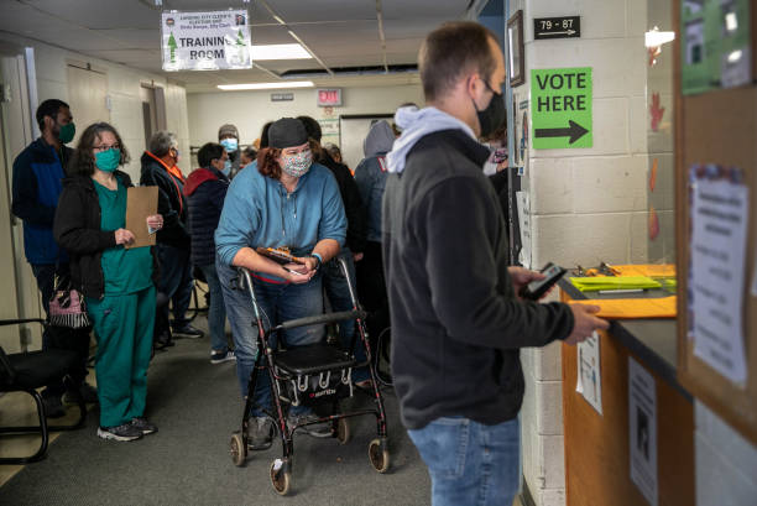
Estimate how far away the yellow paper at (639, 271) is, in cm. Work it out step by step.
Opposite edges: (614, 270), (676, 270)
Actual size ≈ 19.0 cm
Size in the image = 676 - 614 = 62 px
Focal length ≈ 720 px
Depth = focal length × actual size / size in the image = 720 × 19.0 / 62 = 220.6 cm
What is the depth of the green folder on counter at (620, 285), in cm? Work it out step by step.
Opposite edges: (572, 284), (659, 282)
Actual size ≈ 24.7 cm
Size in the image = √((659 - 572)² + (284 - 282)²) = 87 px
Depth = focal length × actual size / size in the image = 720 × 24.7 / 87 = 204.4 cm
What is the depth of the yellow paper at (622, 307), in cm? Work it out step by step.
Opposite edges: (569, 302), (676, 297)
Actual size ≈ 26.7 cm
Size in the image = √((676 - 569)² + (302 - 297)²) = 107 px
Depth = focal length × actual size / size in the image = 720 × 26.7 / 107 = 179.7 cm
